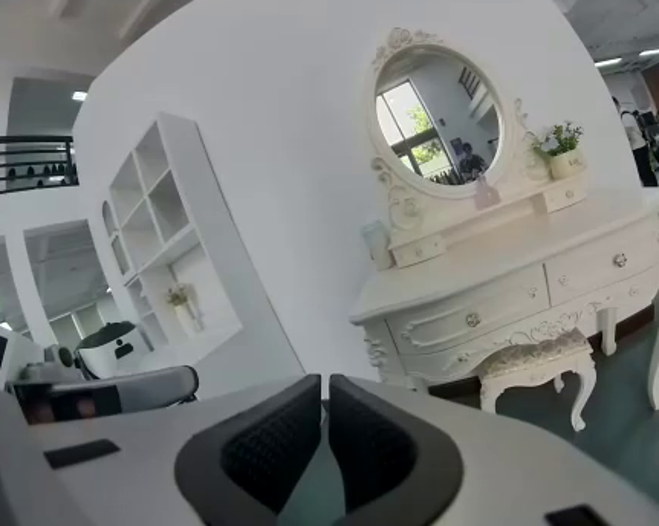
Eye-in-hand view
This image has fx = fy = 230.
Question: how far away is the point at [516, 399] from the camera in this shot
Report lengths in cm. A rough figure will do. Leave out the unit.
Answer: 78

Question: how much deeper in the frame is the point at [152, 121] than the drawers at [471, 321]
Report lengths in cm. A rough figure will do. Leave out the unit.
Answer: 41

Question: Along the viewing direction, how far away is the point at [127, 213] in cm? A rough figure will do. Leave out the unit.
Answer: 121

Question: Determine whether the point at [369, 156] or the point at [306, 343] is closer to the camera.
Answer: point at [369, 156]

